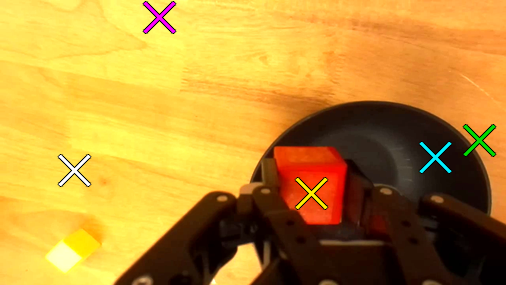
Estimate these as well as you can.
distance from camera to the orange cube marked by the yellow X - 152 mm
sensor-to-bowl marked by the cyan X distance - 224 mm
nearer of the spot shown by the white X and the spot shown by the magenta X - The spot shown by the magenta X
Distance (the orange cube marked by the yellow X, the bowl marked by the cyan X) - 131 mm
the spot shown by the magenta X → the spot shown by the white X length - 184 mm
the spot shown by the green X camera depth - 247 mm
